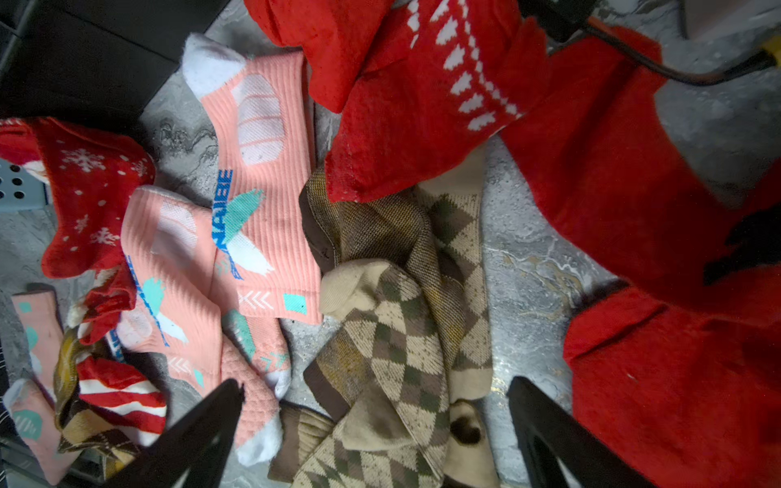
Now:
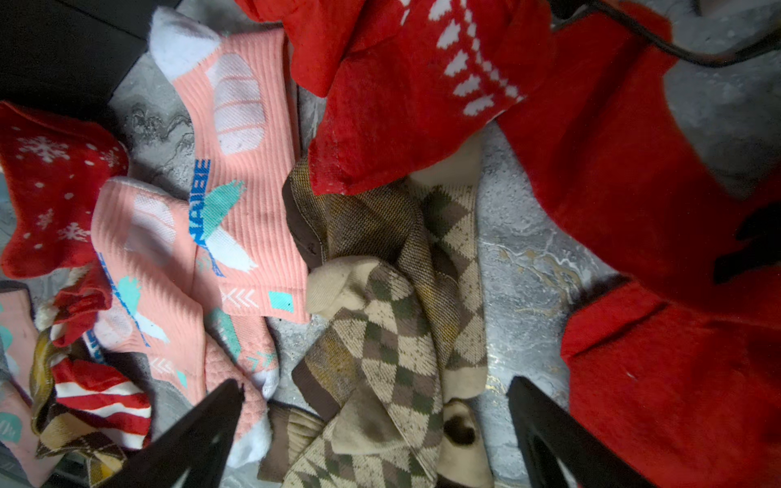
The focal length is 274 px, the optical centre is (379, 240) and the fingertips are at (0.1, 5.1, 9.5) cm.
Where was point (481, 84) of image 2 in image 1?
[484, 102]
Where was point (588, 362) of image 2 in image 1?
[590, 364]
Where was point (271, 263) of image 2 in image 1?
[287, 266]
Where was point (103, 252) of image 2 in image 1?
[131, 255]
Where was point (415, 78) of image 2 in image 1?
[423, 96]
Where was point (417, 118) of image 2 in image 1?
[425, 132]
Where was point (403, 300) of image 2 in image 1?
[412, 301]
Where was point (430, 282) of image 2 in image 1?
[437, 284]
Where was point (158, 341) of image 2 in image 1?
[177, 341]
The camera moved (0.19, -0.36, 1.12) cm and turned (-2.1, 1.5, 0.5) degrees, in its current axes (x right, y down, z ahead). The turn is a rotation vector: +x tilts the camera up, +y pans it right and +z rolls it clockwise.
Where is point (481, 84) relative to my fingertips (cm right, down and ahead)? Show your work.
Same point in image 1: (484, 102)
Lens distortion: small
With the camera's turn undone = (484, 102) rotated by (2.1, -1.5, -0.5) degrees = (477, 90)
Parallax in y = 90 - 84 = 6 px, too small to triangulate
Depth by eye ~ 12.8 cm
Right of the camera ~ 4.8 cm
Down from the camera ~ -6.8 cm
From the fingertips = (right, down, depth) - fingertips = (4.8, -6.8, 12.8) - (0.1, 5.1, 9.5) = (4.7, -11.9, 3.3) cm
Between the fingers? no
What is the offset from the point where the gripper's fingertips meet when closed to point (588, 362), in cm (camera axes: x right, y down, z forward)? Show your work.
Same point in image 1: (590, 364)
Lens distortion: small
With the camera's turn undone = (590, 364) rotated by (2.1, -1.5, -0.5) degrees = (577, 348)
Parallax in y = 348 - 362 = -14 px
Pixels from centre = 348 - 240 = 108 px
Depth = (focal length * move down - pixels from centre * move ahead) / parallax = (274 * (-0.36) - 108 * 1.12) / (-14) = (-98.64 - 120.96) / (-14) = -219.6 / (-14) = 15.7 cm
Right of the camera ~ 12.0 cm
Down from the camera ~ 6.6 cm
From the fingertips = (right, down, depth) - fingertips = (12.0, 6.6, 15.7) - (0.1, 5.1, 9.5) = (11.9, 1.5, 6.2) cm
Between the fingers? no
